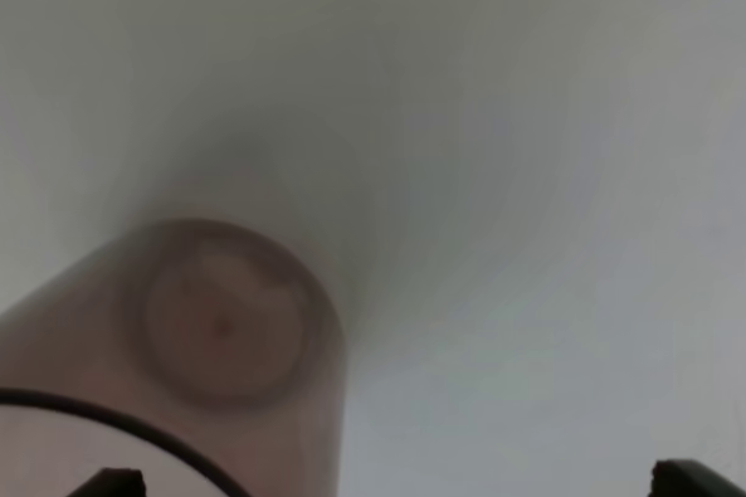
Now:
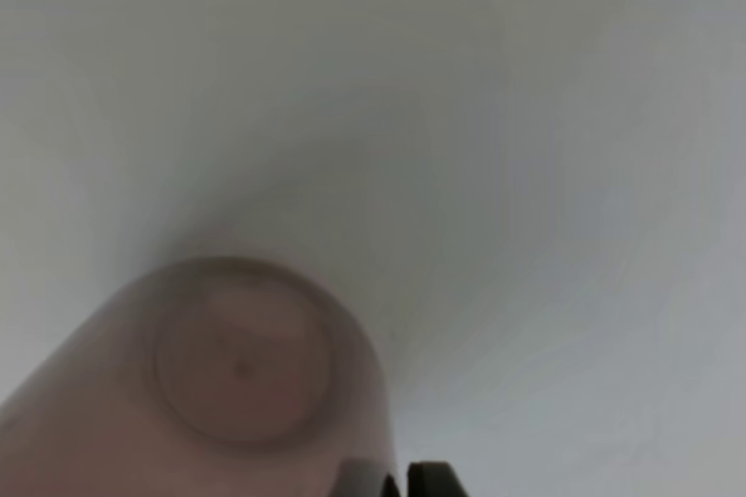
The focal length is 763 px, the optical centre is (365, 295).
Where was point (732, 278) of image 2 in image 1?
[660, 243]
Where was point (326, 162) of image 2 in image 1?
[288, 145]
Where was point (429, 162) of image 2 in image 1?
[383, 143]
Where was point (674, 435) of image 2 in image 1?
[614, 389]
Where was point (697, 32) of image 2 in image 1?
[620, 19]
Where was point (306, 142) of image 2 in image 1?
[269, 126]
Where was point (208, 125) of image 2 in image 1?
[178, 112]
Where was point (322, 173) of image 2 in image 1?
[285, 154]
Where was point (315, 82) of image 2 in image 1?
[276, 70]
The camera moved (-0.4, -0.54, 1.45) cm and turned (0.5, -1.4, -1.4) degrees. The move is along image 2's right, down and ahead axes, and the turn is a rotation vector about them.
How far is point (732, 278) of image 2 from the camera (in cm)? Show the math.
In image 1: (660, 243)
Lens distortion: small
With the camera's turn undone = (660, 243) rotated by (-0.5, 1.4, 1.4) degrees = (683, 257)
Parallax in x = 683 - 732 = -49 px
Pixels from centre = 683 - 365 = 318 px
Depth = (focal length · move right - pixels from centre · move ahead) / parallax = (763 · (-0.4) - 318 · 1.45) / (-49) = (-305.2 - 461.1) / (-49) = -766.3 / (-49) = 15.6 cm
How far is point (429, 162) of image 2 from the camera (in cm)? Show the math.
In image 1: (383, 143)
Lens distortion: small
With the camera's turn undone = (383, 143) rotated by (-0.5, 1.4, 1.4) degrees = (405, 150)
Parallax in x = 405 - 429 = -24 px
Pixels from centre = 405 - 365 = 40 px
Depth = (focal length · move right - pixels from centre · move ahead) / parallax = (763 · (-0.4) - 40 · 1.45) / (-24) = (-305.2 - 58) / (-24) = -363.2 / (-24) = 15.1 cm
